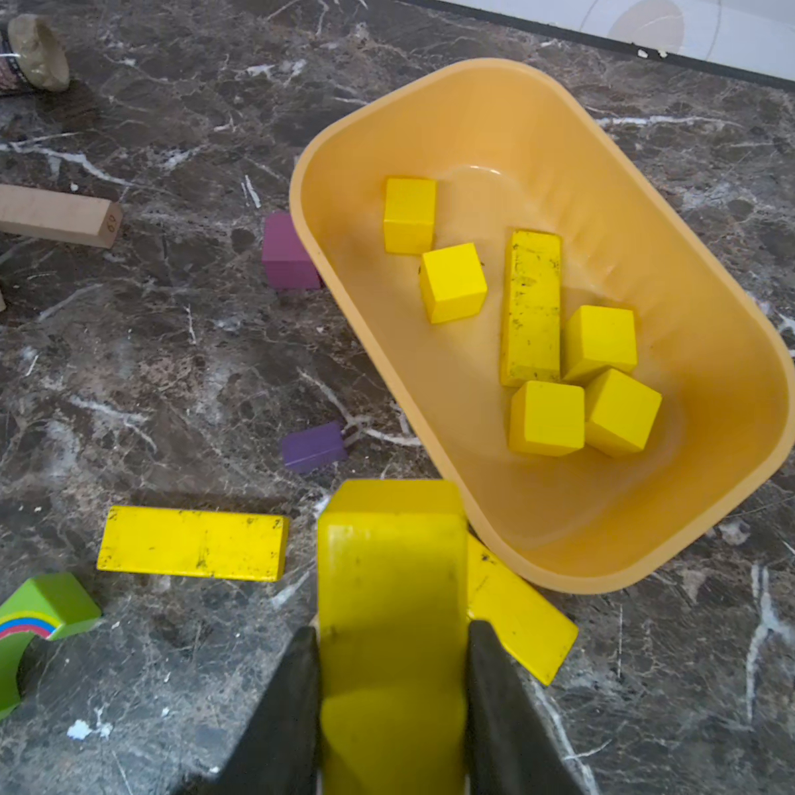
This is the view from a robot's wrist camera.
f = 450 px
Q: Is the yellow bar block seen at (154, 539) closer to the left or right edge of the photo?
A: left
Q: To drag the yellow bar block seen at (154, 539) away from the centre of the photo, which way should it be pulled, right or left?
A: left
